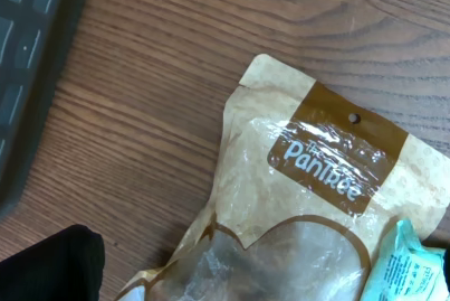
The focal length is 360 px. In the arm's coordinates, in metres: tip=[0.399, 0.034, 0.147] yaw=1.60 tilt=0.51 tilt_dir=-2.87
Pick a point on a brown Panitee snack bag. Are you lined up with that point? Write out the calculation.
Brown Panitee snack bag: at (325, 175)
Going straight down, the gripper lands at: (295, 182)
Gap right in the picture: about 0.018 m
Gap up in the picture: about 0.004 m
Picture right, in the arm's axes = (cos(yaw), sin(yaw)) = (cos(1.60), sin(1.60)) = (-0.029, 1.000)
Picture up, in the arm's axes = (-sin(yaw), cos(yaw)) = (-1.000, -0.029)
Move = gap right * picture right + gap up * picture up = 0.018 * (-0.029, 1.000) + 0.004 * (-1.000, -0.029) = (-0.005, 0.018) m
Goal = tip + move = (0.399, 0.034) + (-0.005, 0.018) = (0.394, 0.052) m
Distance to move = sqrt((-0.005)^2 + 0.018^2) = 0.019 m
Lined up (within 0.02 m)? 0.019 < 0.02, so yes
